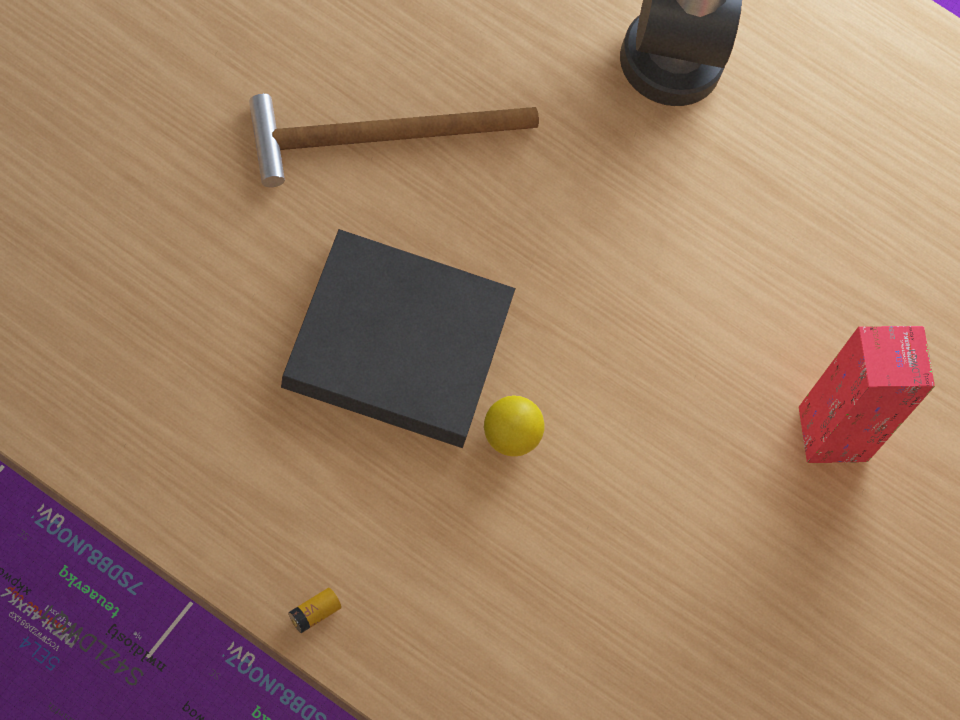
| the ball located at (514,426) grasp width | 0.07 m |
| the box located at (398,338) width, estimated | 0.21 m |
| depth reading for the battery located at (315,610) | 2.02 m |
